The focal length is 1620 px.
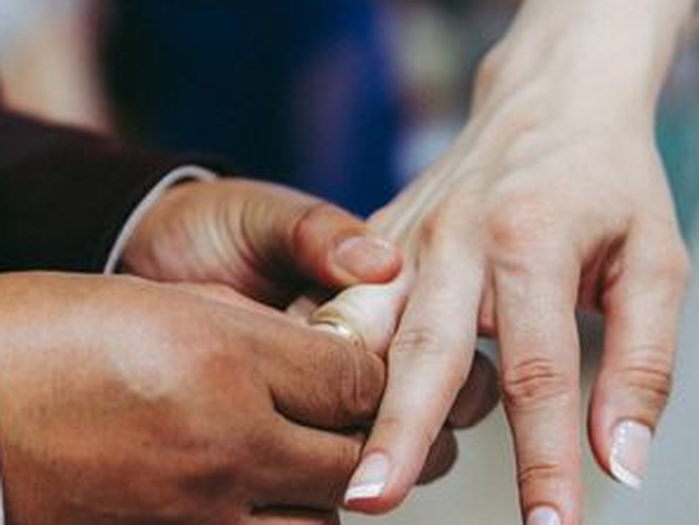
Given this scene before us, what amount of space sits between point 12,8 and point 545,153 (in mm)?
2006

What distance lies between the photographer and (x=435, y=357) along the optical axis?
2.80ft

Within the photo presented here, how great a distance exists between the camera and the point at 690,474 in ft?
3.50

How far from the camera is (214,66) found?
312 centimetres

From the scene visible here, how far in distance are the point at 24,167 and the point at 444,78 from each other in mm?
2433

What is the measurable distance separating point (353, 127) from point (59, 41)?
663 millimetres

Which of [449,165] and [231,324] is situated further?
[449,165]

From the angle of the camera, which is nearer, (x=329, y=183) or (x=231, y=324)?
(x=231, y=324)

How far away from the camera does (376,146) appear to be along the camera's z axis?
10.8 ft

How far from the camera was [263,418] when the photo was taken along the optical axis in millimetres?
739

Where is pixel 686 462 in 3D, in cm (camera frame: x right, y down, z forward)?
(22, 13, 108)

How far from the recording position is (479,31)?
137 inches

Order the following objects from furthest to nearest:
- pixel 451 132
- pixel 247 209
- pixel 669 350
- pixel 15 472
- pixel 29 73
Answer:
pixel 451 132 > pixel 29 73 > pixel 247 209 > pixel 669 350 > pixel 15 472

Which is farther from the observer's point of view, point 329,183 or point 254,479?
point 329,183

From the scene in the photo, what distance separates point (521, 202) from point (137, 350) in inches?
11.2

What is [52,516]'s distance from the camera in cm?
70

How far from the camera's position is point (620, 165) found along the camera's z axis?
0.93 metres

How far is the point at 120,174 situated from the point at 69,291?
1.11 feet

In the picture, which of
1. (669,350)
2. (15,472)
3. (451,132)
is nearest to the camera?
(15,472)

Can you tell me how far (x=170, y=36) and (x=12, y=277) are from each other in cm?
239

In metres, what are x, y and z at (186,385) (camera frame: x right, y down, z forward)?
(-0.07, 0.05, 0.71)

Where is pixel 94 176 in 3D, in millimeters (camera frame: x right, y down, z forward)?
(-164, -55, 1048)

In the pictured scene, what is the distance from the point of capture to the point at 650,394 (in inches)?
33.3
